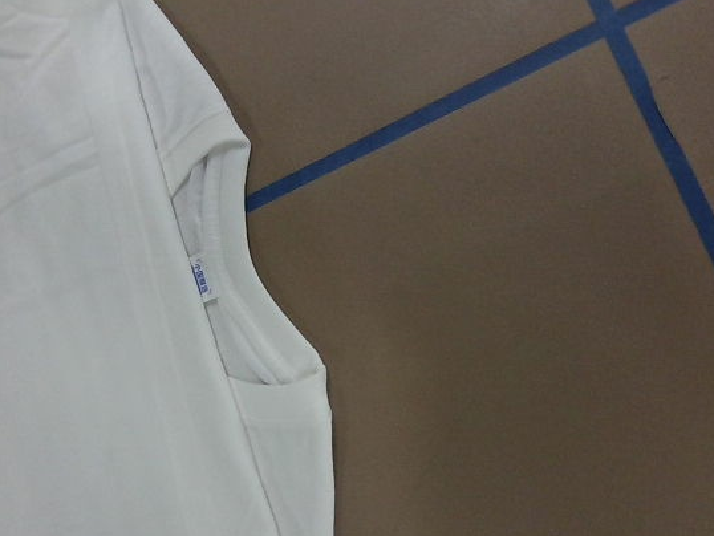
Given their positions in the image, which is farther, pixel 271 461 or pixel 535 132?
pixel 271 461

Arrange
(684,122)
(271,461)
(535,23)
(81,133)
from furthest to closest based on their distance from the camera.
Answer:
(81,133)
(271,461)
(535,23)
(684,122)

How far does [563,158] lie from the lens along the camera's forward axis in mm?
318

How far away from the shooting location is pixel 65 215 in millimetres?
405

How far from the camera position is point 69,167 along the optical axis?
1.333ft

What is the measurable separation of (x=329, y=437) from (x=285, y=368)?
0.151ft

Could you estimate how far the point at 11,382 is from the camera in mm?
411

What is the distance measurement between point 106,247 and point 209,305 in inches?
3.28

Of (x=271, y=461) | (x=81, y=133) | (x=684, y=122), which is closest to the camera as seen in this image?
(x=684, y=122)

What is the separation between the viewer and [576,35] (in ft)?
1.045

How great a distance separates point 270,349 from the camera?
35.7cm

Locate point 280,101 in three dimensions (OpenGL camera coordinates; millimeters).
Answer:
(-45, 99, -364)

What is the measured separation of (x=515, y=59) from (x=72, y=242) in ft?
0.973

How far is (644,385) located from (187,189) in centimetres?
27.8

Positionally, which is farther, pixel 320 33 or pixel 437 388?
pixel 320 33

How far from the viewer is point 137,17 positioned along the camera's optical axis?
15.61 inches

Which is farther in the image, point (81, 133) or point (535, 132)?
point (81, 133)

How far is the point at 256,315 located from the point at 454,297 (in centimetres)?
11.6

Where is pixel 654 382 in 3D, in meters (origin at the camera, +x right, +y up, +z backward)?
(0.146, -0.056, -0.301)

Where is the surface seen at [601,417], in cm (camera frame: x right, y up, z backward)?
(12.2, -7.5, -30.7)

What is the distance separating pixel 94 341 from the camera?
1.287ft

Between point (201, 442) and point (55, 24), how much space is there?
0.970ft

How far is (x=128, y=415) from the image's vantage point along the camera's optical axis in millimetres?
384
